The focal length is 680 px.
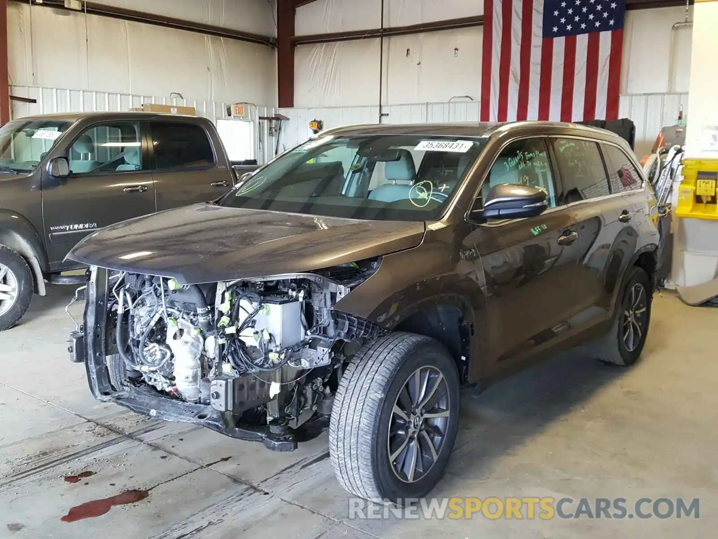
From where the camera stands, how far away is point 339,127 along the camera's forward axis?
4.12 meters

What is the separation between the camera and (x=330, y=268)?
256 cm

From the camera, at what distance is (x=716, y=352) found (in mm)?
5219

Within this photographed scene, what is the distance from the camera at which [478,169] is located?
3166 millimetres

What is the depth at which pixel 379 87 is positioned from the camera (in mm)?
14234

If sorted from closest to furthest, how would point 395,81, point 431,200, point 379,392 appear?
point 379,392
point 431,200
point 395,81

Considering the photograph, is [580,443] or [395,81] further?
[395,81]

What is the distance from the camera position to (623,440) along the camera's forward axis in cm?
360

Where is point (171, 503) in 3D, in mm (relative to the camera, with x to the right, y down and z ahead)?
(-801, 999, 2910)

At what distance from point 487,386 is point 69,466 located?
6.68 feet

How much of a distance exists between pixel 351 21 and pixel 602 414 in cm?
1222

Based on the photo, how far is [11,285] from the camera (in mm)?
5676

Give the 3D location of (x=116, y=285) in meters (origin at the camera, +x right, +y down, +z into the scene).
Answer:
(-1.05, 0.07, 2.96)

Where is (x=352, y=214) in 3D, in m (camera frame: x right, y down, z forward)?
(-0.03, -0.26, 3.16)

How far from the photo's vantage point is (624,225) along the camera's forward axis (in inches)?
166

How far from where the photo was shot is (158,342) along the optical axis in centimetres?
287

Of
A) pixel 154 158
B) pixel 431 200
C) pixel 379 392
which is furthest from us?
pixel 154 158

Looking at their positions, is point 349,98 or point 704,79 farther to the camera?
point 349,98

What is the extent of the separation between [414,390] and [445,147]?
1.25m

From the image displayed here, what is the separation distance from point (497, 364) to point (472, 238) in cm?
64

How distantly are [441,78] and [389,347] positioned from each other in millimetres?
11520

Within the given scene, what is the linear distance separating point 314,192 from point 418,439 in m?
1.37
